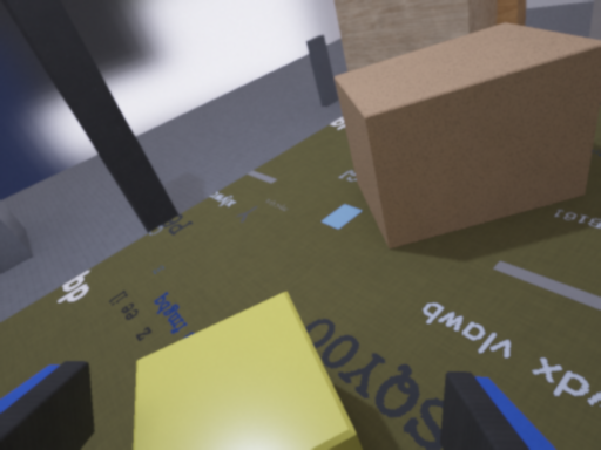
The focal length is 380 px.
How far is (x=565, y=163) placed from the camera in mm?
205

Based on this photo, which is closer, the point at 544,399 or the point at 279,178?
the point at 544,399

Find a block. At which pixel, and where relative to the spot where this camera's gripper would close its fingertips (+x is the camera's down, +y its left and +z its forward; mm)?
(241,389), offset (5, 9, 18)

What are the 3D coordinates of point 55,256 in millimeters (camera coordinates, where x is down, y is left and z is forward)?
(198, 1557, 2407)

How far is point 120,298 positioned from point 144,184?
4.403ft

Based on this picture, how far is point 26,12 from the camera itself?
112.9 centimetres

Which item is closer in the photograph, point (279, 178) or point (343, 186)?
point (343, 186)

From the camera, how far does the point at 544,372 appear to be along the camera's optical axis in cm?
14.7

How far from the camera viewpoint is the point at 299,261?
24.1cm

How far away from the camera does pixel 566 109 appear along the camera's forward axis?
0.617ft

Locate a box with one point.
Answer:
(472, 129)

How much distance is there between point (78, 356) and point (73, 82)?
1318 mm

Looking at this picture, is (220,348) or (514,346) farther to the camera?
(514,346)

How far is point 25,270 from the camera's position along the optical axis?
7.761 ft

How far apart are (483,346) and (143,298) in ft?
0.677

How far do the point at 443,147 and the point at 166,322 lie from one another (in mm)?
187

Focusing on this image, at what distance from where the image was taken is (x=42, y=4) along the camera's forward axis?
3.760 feet

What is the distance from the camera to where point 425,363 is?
0.533 ft

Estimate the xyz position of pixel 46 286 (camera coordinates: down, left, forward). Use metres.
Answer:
(0.347, 1.431, 2.131)
